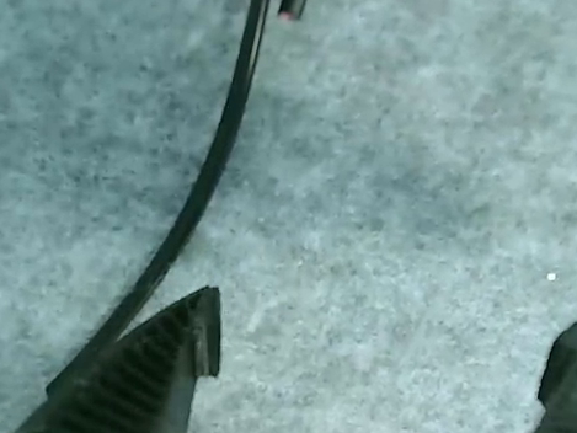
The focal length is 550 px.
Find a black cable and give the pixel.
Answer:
(213,165)

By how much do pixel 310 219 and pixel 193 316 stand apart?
0.125 ft

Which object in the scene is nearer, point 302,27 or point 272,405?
point 302,27

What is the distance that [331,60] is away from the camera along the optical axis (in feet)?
0.403

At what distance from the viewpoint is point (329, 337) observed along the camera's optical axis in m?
0.142

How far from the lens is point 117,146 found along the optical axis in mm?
124

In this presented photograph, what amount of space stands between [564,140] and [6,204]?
5.13 inches

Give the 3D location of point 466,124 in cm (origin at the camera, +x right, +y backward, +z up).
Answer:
(4.1, -13.0, 2.1)

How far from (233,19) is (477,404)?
11.5 centimetres

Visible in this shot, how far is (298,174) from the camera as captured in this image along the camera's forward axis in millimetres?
129

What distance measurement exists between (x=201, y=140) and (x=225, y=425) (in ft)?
0.244

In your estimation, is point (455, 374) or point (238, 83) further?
point (455, 374)

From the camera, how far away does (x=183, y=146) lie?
12.5 centimetres

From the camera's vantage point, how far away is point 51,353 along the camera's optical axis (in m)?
0.136

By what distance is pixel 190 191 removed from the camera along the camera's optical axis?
0.128 meters

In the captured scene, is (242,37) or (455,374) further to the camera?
(455,374)

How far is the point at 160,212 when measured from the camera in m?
0.129

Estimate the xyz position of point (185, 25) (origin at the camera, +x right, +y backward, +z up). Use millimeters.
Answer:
(-22, -118, 41)
